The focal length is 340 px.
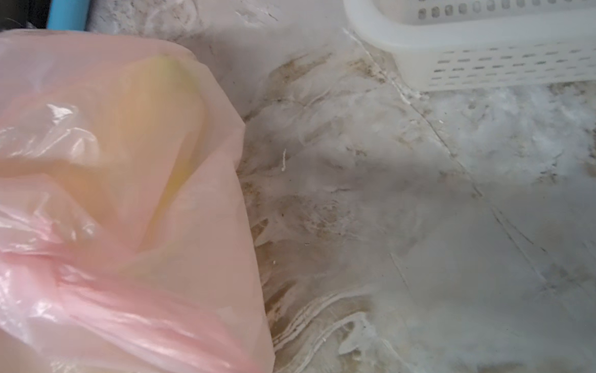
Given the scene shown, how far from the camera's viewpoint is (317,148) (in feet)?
0.907

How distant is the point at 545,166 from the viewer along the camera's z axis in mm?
237

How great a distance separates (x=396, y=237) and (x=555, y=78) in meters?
0.137

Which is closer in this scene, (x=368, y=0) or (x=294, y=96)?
(x=368, y=0)

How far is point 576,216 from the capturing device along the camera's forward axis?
0.225 meters

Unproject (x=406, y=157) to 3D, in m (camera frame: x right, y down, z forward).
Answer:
(0.079, -0.019, 0.259)

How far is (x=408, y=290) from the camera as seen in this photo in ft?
0.768

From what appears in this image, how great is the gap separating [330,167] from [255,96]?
92 millimetres

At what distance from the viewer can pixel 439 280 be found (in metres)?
0.232

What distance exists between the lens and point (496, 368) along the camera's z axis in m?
0.212

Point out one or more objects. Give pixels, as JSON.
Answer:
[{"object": "yellow banana", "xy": [163, 124]}]

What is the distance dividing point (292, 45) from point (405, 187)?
6.01 inches

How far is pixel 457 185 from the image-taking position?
9.68 inches

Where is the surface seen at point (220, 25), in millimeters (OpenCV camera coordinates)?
(-76, -144, 334)

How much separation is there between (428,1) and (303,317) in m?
0.247

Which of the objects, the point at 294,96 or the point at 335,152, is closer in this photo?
the point at 335,152

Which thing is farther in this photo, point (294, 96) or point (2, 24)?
point (2, 24)

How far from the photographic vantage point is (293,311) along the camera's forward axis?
246mm
